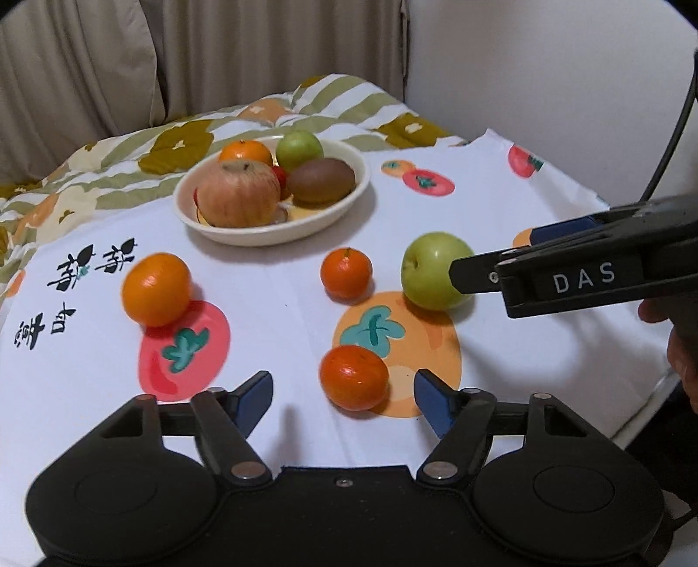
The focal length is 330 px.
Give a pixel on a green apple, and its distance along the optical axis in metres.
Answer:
[432, 271], 0.203 metres

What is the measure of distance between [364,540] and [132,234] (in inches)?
14.51

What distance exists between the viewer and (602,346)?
0.206m

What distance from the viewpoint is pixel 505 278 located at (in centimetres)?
11.5

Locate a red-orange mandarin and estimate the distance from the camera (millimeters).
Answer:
(354, 383), 167 millimeters

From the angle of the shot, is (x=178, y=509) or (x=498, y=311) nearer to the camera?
(x=178, y=509)

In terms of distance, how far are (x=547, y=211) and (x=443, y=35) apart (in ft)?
3.418

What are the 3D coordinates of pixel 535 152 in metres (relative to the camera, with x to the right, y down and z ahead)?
(0.557, -0.440, 0.755)

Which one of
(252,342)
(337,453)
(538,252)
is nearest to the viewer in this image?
(538,252)

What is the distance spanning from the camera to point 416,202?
1.055 ft

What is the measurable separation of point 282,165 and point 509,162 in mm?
305

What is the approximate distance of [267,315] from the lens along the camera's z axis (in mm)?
231

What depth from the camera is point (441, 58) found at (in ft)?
3.059

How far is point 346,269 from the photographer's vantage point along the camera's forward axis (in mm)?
224

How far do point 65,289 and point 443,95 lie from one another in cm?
130.6

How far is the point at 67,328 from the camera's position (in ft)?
0.719

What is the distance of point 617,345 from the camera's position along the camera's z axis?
0.205m

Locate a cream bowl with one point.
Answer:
[349, 192]

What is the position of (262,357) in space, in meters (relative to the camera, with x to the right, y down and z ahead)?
(-0.054, 0.036, 0.209)
